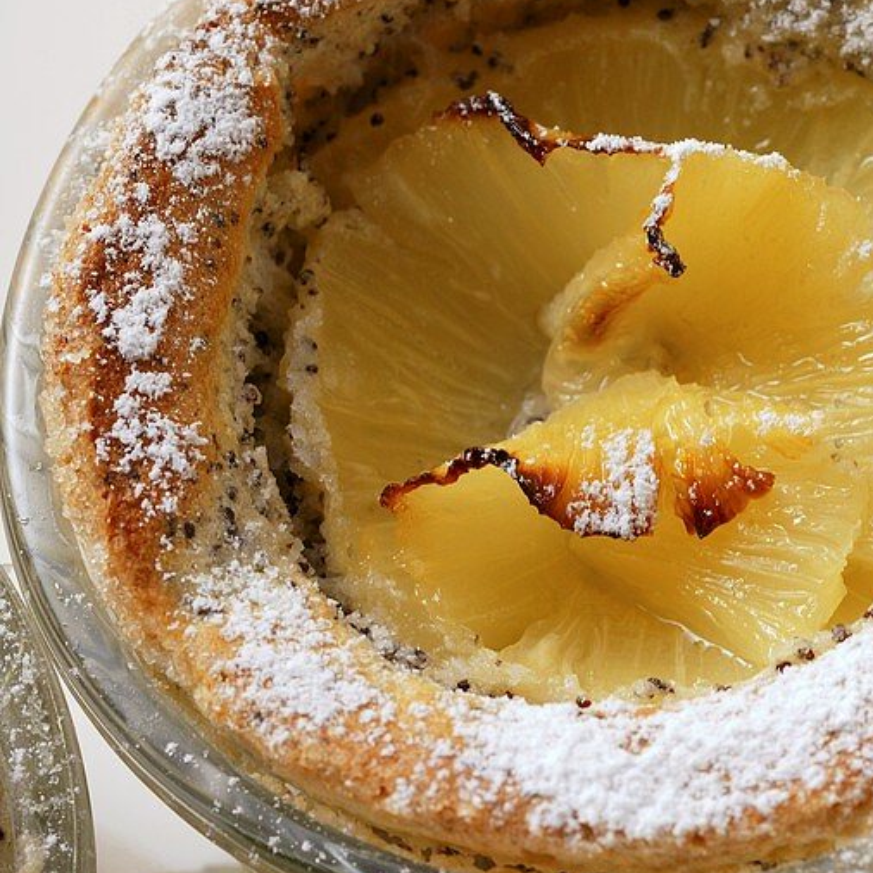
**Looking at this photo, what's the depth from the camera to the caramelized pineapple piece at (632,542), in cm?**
22.9

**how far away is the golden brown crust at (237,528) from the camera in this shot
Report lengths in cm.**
23.5

